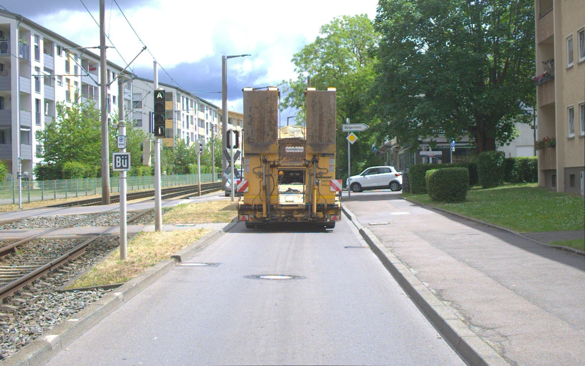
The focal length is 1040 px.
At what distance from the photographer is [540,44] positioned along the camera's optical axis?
47599mm

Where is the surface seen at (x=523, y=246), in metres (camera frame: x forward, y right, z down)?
(18.33, 4.10, 1.18)

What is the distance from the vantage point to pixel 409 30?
5132 centimetres

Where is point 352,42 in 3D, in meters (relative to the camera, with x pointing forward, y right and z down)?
(72.77, 4.28, -9.44)

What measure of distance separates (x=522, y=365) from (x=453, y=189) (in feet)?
101

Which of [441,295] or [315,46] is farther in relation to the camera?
[315,46]

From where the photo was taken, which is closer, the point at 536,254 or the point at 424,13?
the point at 536,254

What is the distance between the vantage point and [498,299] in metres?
11.4

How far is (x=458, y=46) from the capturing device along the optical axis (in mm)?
48614

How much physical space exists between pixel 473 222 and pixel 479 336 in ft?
57.1

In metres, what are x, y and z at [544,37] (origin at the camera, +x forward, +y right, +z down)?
(45.95, 11.20, -6.18)

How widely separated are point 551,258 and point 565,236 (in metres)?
3.92

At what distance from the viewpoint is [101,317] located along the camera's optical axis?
395 inches

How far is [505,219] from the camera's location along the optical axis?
24900 millimetres

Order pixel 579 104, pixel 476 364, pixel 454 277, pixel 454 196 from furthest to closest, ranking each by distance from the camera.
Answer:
pixel 579 104
pixel 454 196
pixel 454 277
pixel 476 364

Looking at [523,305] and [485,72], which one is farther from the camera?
[485,72]

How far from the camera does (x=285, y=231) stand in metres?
26.4

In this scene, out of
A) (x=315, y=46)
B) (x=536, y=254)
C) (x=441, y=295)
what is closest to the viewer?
(x=441, y=295)

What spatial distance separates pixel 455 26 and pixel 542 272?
35.7 meters

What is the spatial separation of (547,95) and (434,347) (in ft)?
126

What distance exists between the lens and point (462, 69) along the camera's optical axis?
160ft

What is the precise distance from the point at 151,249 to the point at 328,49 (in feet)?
194

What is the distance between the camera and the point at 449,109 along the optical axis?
4915 cm
